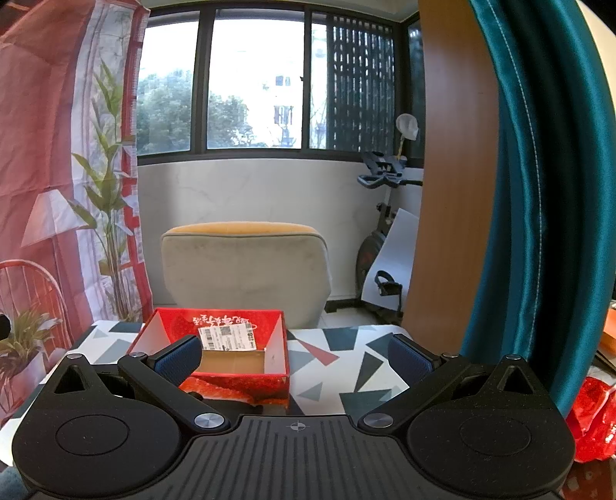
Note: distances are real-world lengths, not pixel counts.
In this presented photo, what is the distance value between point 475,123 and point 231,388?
0.696 m

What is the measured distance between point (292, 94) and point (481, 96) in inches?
64.75

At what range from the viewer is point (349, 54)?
1.701 meters

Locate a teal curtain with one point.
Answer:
(539, 192)

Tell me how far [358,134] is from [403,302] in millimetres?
1315

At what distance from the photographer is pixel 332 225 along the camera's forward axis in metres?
1.954

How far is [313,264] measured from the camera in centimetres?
71.1

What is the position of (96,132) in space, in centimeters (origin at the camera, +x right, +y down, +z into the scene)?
(-62.4, -43.2, 67.1)

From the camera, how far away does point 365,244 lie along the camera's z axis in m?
1.837

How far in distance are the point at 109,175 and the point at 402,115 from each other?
6.082 feet

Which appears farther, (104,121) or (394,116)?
(394,116)

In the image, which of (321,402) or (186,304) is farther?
(186,304)

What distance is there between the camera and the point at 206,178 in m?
1.721

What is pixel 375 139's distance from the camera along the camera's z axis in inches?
77.08

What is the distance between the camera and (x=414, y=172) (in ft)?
5.394

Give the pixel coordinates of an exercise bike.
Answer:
(368, 257)

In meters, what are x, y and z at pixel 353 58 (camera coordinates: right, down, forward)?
(0.449, -1.595, 1.717)

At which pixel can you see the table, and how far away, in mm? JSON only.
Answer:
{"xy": [347, 358], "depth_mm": 681}

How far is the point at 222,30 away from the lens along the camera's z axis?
149.4cm

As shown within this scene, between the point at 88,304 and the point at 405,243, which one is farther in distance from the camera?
the point at 405,243
